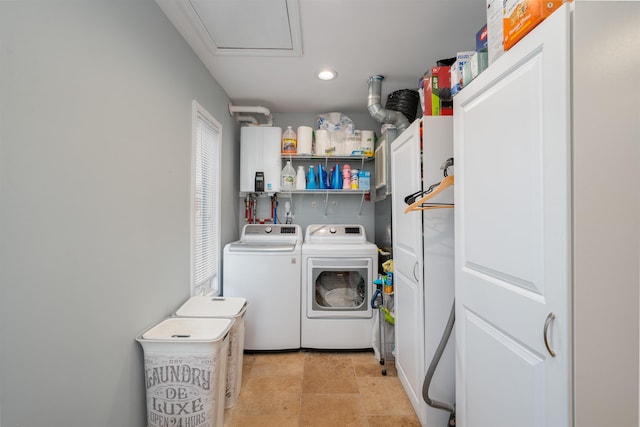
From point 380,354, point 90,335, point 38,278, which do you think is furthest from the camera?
point 380,354

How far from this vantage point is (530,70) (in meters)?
0.81

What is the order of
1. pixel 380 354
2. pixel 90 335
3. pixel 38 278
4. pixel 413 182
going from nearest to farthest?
pixel 38 278 → pixel 90 335 → pixel 413 182 → pixel 380 354

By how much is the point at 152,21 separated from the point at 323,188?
195cm

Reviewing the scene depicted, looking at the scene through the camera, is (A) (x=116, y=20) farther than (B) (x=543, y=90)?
Yes

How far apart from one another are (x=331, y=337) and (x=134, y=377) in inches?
62.5

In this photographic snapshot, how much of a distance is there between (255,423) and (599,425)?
1688mm

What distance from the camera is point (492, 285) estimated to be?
1.01 m

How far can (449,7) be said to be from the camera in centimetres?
156

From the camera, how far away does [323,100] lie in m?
2.87

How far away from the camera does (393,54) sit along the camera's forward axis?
6.69 feet

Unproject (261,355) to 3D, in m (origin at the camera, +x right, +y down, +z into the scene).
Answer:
(-0.54, 1.31, 2.53)

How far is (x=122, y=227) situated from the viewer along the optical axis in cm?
128

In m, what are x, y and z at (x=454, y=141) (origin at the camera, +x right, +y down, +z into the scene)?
(0.63, -0.34, 1.28)

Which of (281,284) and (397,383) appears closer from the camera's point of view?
(397,383)

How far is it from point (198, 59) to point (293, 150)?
1195 mm

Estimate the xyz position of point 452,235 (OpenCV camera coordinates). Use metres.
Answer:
(0.73, 0.12, 1.51)

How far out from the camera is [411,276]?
1.68 meters

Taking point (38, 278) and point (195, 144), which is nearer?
point (38, 278)

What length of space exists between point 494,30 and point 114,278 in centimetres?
187

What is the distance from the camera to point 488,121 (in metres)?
1.02

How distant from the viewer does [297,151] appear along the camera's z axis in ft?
9.75

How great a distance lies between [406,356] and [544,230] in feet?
4.66
